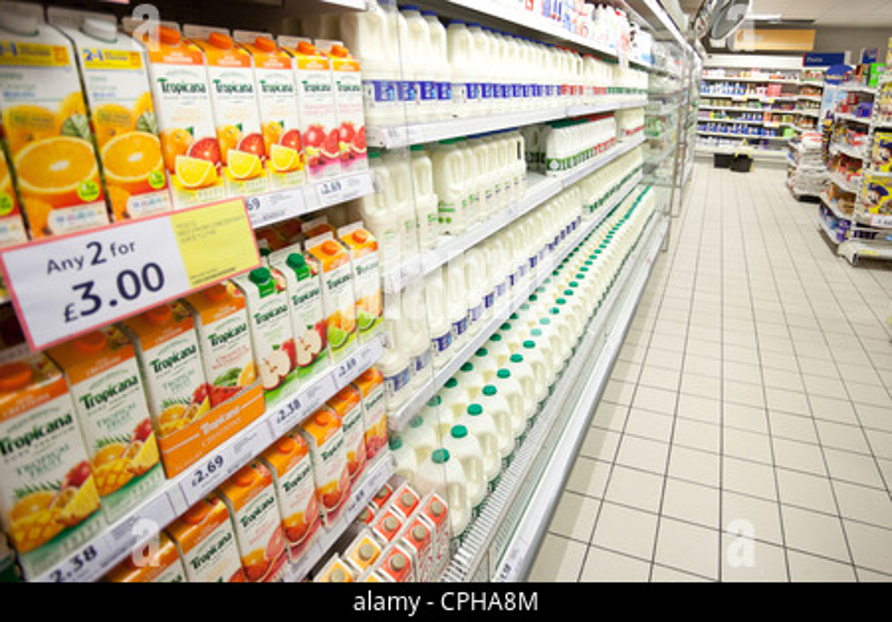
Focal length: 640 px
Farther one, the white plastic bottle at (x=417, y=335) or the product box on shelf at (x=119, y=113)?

the white plastic bottle

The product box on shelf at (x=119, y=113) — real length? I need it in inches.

9.5 inches

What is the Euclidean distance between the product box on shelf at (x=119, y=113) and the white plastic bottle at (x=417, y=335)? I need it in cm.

69.2 centimetres

